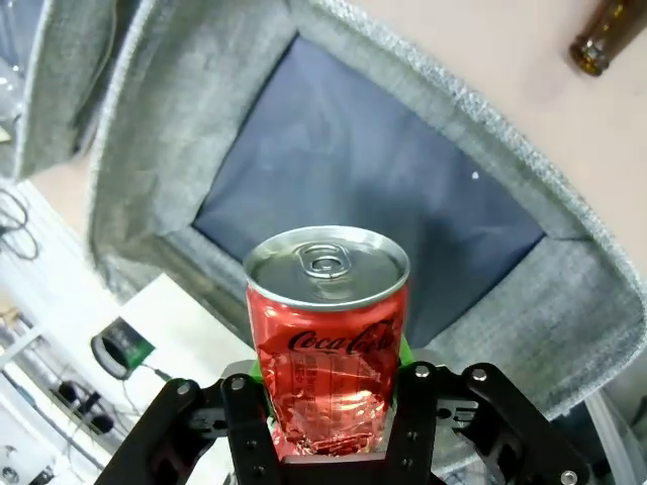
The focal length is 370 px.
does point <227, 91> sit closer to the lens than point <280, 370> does No
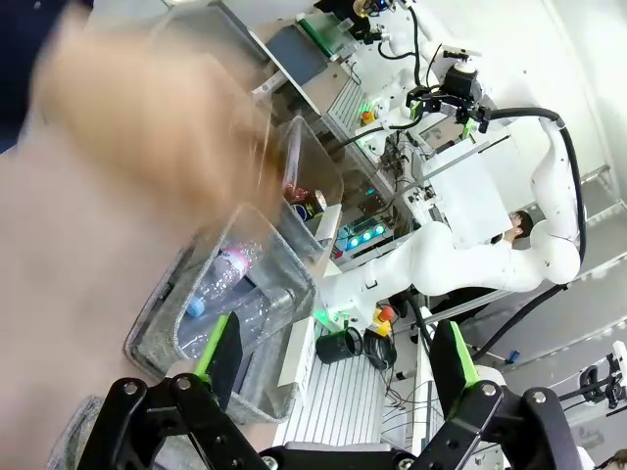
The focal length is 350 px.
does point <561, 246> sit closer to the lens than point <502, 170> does Yes
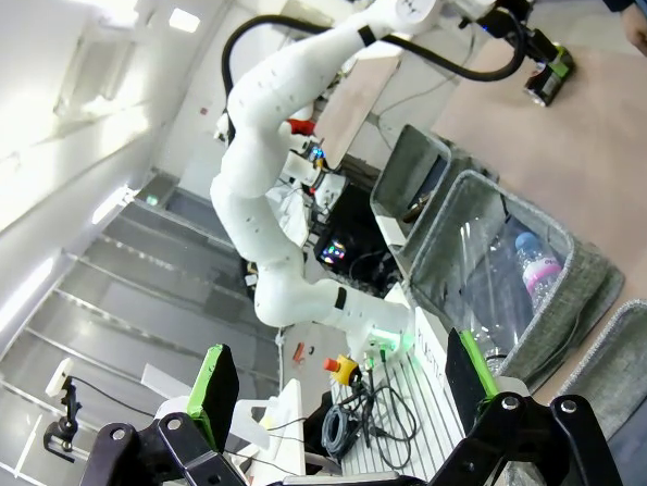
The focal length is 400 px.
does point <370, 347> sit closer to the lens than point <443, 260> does No
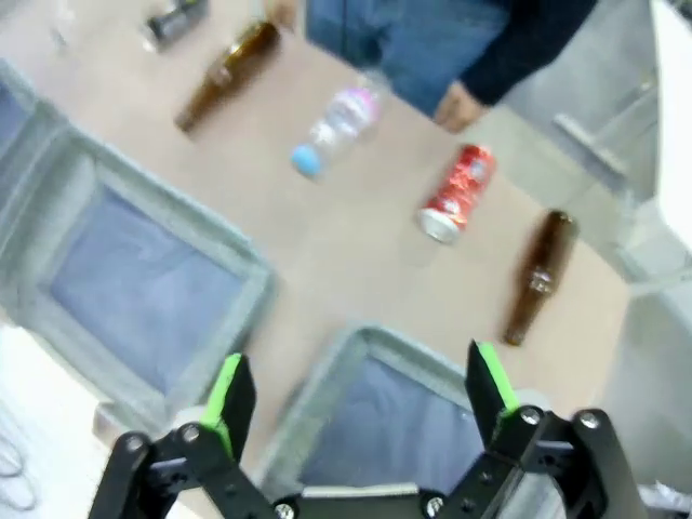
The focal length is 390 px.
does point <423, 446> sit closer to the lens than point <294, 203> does Yes
